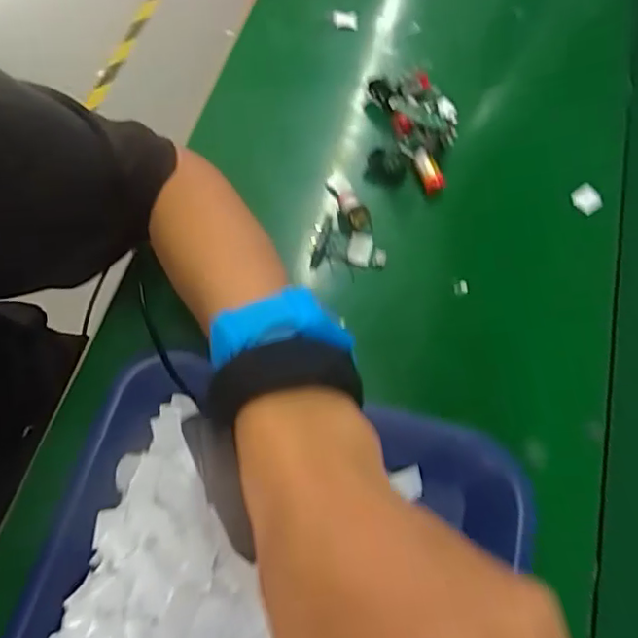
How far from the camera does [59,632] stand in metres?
0.312

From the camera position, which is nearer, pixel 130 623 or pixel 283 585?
pixel 283 585

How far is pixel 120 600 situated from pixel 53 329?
0.855 ft

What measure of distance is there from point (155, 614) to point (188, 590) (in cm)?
2.0

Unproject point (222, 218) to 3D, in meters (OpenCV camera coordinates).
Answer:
(-0.057, -0.060, 0.324)

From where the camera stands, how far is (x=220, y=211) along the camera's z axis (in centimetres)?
32.4

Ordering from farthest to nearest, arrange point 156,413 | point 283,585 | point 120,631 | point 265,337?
point 156,413 > point 120,631 > point 265,337 > point 283,585

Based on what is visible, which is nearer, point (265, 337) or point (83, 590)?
point (265, 337)

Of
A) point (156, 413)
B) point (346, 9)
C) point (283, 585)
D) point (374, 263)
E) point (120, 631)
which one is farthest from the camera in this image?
point (346, 9)

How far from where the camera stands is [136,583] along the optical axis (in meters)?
0.323

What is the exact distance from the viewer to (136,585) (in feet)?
1.058

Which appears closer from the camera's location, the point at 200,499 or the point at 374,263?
the point at 200,499

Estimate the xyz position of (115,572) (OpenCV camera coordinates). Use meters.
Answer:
(-0.113, 0.137, 0.324)

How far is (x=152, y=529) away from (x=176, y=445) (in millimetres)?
47

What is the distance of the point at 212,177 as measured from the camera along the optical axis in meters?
0.326

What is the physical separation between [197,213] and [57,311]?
237mm

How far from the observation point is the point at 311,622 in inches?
6.63

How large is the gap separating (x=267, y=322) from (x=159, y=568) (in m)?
0.177

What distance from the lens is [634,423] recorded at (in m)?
1.137

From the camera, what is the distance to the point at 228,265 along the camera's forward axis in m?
0.325

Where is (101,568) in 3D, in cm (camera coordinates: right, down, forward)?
(-12.1, 13.5, 32.5)

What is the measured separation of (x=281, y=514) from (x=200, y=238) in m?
0.182

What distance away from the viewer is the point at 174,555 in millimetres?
331
